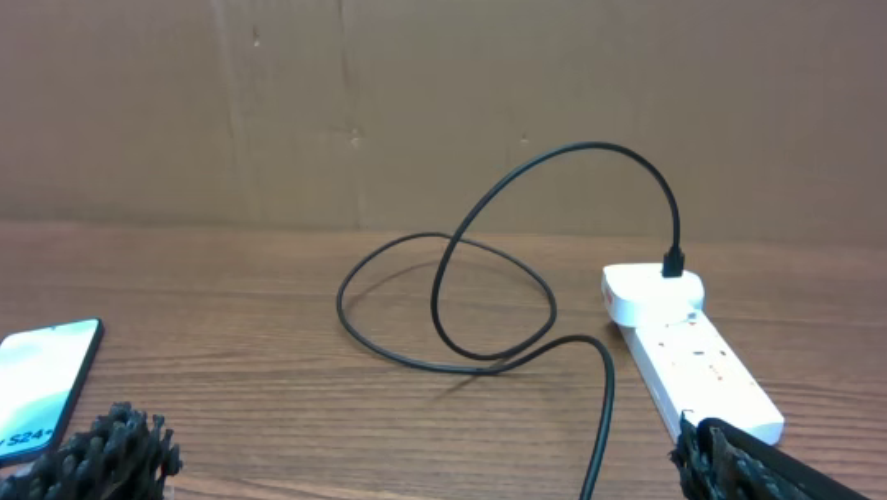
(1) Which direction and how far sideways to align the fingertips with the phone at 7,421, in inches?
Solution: Left by 11.3 inches
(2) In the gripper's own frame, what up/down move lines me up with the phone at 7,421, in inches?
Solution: Down by 7.2 inches
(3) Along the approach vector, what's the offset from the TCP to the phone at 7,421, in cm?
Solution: 20.1 centimetres
